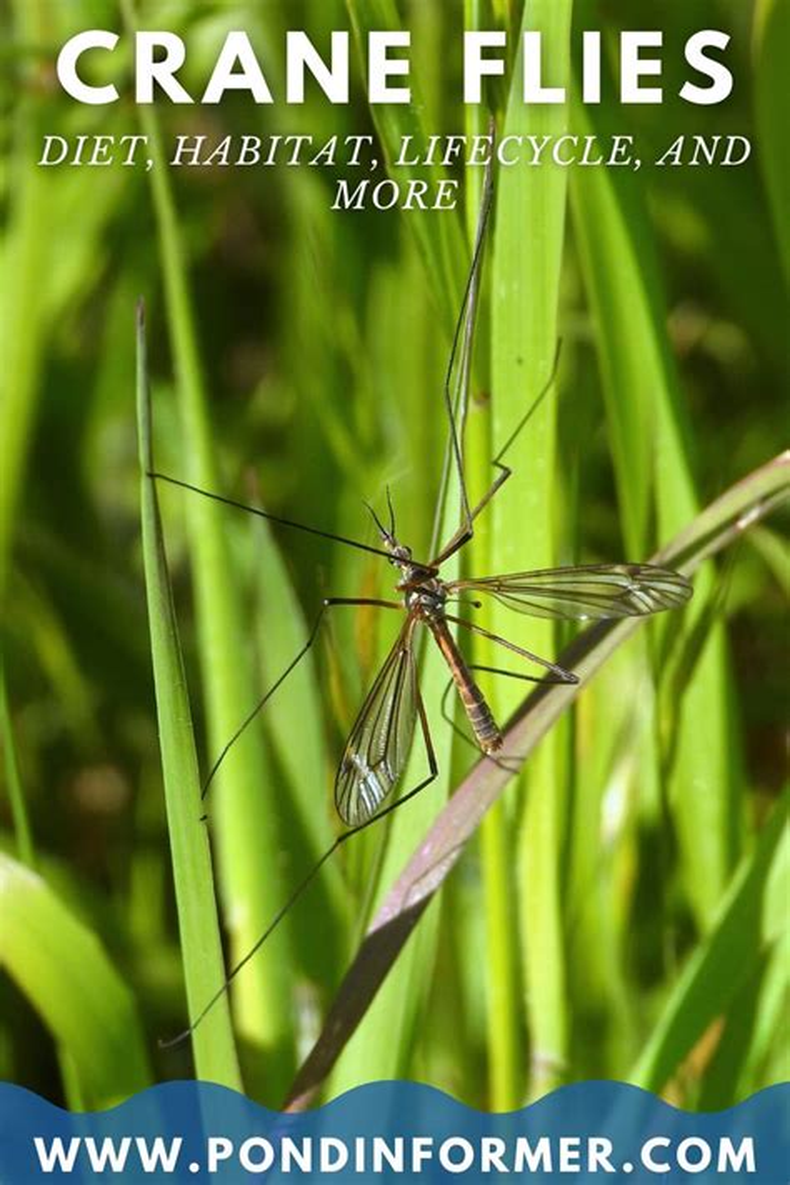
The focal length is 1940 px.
[INFO] object width the crane fly @ <429, 607> (cm): 3.8
[INFO] max dimension of the crane fly @ <429, 607> (cm): 7.6
